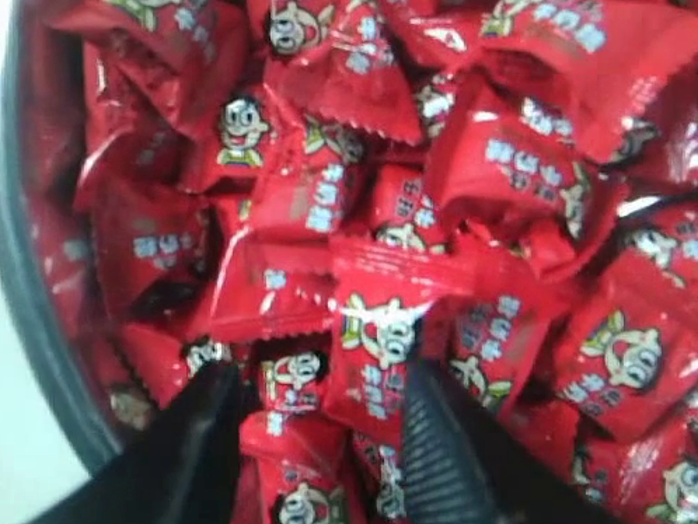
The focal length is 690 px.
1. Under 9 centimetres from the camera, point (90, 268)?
No
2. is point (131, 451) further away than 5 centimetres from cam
Yes
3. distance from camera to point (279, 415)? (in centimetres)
Roughly 14.9 centimetres
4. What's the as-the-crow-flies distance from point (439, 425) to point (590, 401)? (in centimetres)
Roughly 6.0 centimetres
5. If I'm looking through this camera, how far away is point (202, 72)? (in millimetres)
Roughly 138 millimetres
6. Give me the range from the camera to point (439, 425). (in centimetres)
Roughly 9.4 centimetres
